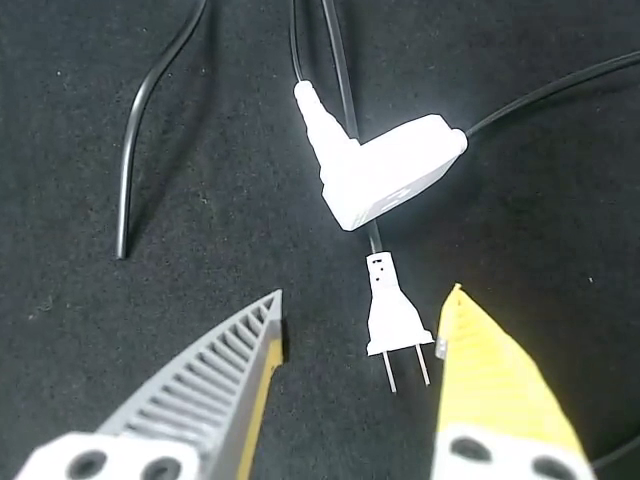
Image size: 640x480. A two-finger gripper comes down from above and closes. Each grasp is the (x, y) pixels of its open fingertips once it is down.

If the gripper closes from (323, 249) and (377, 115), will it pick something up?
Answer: Yes

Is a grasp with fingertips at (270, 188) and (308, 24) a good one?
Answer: No

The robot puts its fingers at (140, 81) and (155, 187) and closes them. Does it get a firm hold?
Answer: No

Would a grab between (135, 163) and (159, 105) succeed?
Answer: No

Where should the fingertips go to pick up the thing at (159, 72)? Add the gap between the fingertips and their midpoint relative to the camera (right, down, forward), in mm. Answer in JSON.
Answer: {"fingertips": [[117, 127], [177, 141]], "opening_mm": 27, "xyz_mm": [-70, -43, 196]}

